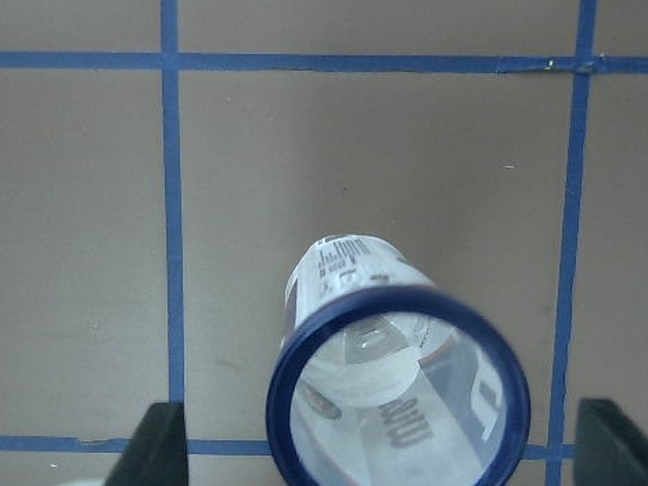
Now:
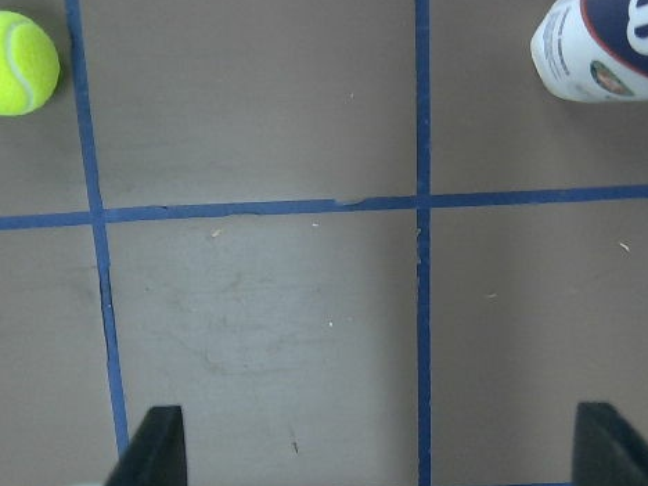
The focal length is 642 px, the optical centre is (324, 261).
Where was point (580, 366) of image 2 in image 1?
out of view
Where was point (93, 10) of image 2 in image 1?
out of view
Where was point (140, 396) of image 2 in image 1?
out of view
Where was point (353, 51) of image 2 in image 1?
[101, 277]
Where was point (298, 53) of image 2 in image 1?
[38, 275]
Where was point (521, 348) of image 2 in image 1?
out of view
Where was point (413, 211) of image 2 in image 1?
hidden
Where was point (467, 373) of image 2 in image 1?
out of view
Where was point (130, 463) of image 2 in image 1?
on the gripper
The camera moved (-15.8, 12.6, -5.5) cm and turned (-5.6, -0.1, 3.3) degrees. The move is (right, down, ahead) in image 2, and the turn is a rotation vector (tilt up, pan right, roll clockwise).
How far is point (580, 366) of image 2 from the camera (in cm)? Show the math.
In image 1: out of view, so can't triangulate
Estimated depth ≈ 49.3 cm
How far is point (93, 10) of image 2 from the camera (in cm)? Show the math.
In image 1: out of view, so can't triangulate
Estimated depth ≈ 45.0 cm
